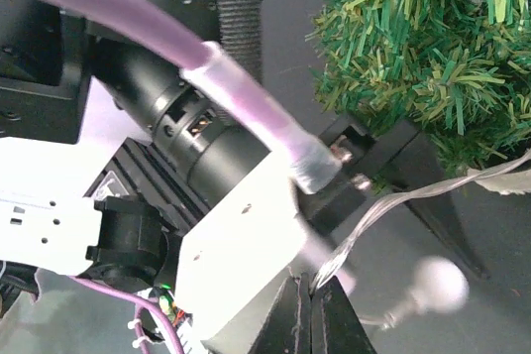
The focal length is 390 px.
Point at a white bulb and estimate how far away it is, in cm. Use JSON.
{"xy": [434, 290], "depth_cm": 33.9}
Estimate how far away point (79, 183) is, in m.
0.68
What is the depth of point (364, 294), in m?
0.37
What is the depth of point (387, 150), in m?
0.16
